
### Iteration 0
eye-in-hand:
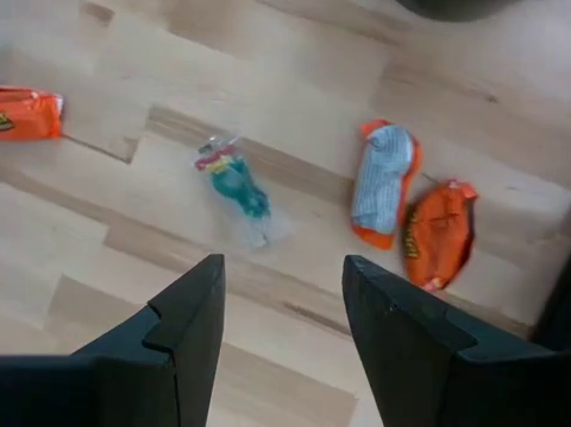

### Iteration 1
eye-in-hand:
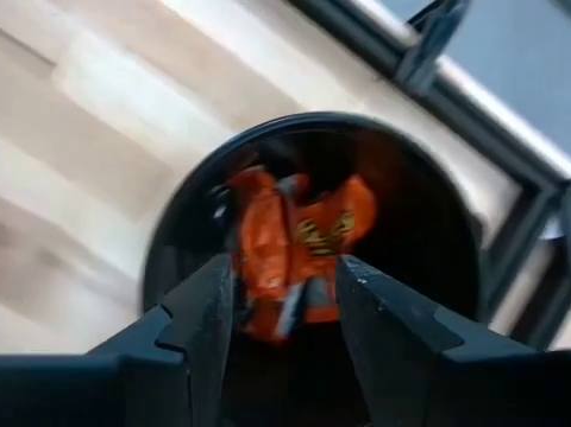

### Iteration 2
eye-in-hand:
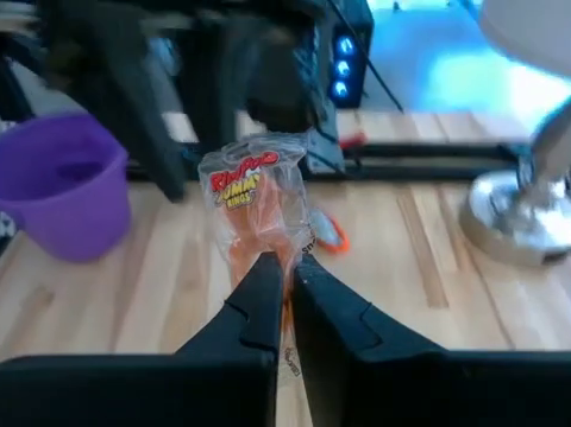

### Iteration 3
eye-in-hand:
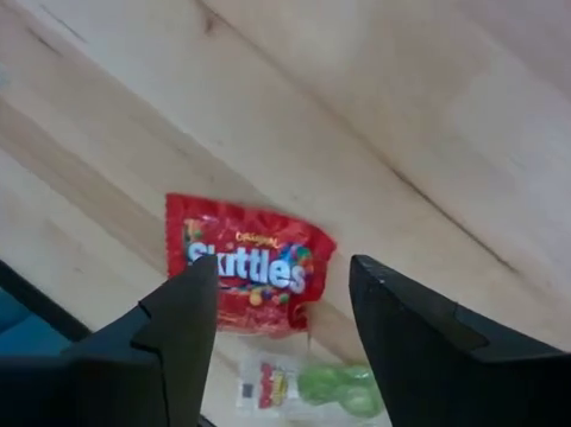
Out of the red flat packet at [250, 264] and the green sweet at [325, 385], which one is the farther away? The green sweet.
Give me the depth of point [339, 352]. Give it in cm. 18.2 cm.
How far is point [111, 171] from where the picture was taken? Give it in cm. 17.1 cm.
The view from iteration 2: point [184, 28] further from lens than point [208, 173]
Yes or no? Yes.
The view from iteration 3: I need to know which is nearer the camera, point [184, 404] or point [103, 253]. Point [184, 404].
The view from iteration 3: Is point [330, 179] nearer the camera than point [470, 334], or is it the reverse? Point [470, 334].
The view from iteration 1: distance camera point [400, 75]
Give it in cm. 26.3 cm.
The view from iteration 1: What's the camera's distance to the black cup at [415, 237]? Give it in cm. 20.9 cm.
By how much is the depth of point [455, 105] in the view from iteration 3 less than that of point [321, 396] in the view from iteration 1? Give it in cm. 7.2 cm.
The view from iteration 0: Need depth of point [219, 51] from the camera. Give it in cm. 23.9 cm.
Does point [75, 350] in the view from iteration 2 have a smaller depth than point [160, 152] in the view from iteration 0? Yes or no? No.
